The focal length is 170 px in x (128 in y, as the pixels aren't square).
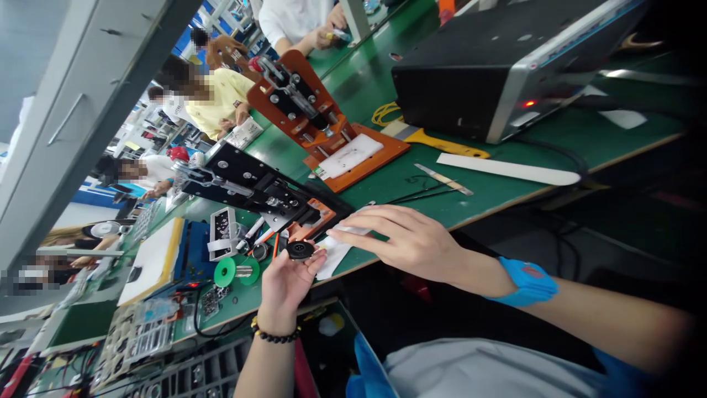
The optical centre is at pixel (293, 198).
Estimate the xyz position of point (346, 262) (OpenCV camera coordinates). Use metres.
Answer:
(0.088, 0.141, 0.286)

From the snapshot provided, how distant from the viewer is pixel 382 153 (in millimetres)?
317

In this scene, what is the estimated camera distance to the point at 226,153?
0.767 ft

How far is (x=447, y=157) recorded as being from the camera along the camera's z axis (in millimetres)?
257

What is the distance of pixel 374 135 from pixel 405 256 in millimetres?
308

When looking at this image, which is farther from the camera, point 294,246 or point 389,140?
point 389,140

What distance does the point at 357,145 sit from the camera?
348 mm

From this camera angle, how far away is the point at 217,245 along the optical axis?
18.25 inches

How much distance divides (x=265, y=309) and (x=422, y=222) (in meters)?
0.274

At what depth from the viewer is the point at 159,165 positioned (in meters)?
1.090

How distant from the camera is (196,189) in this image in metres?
0.251

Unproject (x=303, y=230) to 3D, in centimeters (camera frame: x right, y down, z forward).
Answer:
(2.0, 8.2, 33.6)

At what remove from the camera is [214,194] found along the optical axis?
0.268 meters

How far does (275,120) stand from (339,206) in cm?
22.8

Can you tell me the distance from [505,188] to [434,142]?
12.6cm

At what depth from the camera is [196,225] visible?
542mm

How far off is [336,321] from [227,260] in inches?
30.97

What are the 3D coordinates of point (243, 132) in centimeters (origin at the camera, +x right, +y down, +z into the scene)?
(-23.0, -40.6, 79.8)

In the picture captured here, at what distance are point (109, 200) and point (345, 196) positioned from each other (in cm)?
503.6
